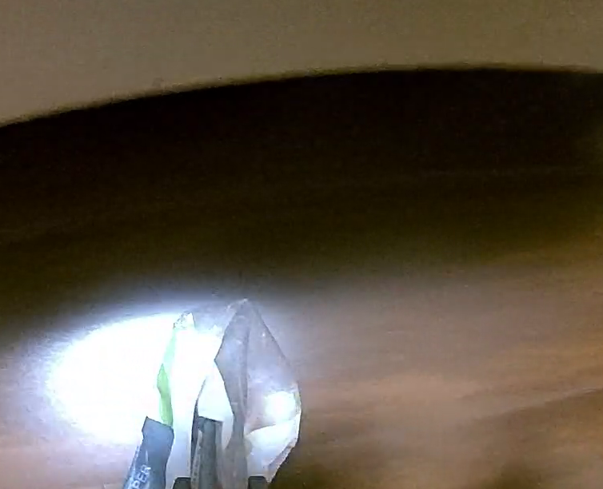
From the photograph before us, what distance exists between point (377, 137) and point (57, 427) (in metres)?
0.243

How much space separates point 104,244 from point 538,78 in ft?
1.001

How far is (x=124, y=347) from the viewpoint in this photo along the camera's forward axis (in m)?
0.297

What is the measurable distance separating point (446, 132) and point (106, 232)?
0.209 metres

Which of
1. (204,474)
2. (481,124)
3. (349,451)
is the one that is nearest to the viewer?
(204,474)

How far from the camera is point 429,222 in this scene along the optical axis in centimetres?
34.3

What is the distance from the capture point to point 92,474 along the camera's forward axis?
0.915 ft

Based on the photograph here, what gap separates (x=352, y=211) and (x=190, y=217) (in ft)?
0.293

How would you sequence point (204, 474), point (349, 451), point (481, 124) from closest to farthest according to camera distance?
1. point (204, 474)
2. point (349, 451)
3. point (481, 124)

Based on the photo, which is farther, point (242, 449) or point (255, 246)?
point (255, 246)

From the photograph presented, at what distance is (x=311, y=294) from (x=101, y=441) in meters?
0.136

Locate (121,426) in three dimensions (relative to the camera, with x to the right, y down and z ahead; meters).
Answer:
(-0.092, 0.092, 0.287)

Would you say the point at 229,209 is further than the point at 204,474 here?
Yes

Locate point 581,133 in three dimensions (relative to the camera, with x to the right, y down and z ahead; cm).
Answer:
(19.5, -8.3, 38.2)

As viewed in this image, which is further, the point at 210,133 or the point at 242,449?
the point at 210,133

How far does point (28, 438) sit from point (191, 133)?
0.190 metres

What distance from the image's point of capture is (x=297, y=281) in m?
0.321

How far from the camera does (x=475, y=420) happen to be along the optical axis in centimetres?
32.1

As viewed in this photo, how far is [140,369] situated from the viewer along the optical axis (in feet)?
0.970

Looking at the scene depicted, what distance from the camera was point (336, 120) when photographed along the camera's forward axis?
1.143 ft

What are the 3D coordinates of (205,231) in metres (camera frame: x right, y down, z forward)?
(-0.051, -0.007, 0.320)

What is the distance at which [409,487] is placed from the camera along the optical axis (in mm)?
305

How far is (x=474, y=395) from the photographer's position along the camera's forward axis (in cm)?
32.4
